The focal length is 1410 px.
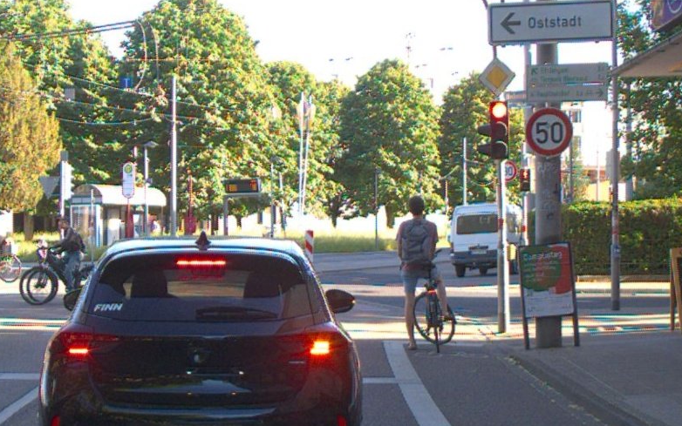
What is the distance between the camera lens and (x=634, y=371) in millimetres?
13687

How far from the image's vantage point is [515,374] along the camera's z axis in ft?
49.1

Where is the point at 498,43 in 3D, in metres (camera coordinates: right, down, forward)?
(1.96, -2.03, 17.77)

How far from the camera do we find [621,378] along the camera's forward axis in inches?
520

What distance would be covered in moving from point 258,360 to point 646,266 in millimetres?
31554

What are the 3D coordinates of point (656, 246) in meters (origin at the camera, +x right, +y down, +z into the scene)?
(8.21, 0.85, 37.40)

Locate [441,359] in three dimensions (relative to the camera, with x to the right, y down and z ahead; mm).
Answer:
(1164, 1629, 16481)

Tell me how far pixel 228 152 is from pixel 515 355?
61706 mm

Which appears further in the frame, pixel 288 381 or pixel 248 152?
pixel 248 152

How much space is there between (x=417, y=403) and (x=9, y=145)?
171 feet

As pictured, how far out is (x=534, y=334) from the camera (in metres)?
20.2

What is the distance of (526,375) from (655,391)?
2.85 m

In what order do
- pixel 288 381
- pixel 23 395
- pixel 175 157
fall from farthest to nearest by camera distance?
pixel 175 157 → pixel 23 395 → pixel 288 381

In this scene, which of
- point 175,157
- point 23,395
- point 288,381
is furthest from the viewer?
point 175,157

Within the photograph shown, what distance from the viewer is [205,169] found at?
76529 mm

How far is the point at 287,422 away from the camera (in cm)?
694

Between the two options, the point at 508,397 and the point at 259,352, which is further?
the point at 508,397

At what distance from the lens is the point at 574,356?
15.4m

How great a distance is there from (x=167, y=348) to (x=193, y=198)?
68.4 meters

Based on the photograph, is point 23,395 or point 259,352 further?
point 23,395

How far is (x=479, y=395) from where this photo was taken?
12977 mm

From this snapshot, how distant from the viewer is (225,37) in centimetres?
7490

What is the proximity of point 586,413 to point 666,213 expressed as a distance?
26237 millimetres
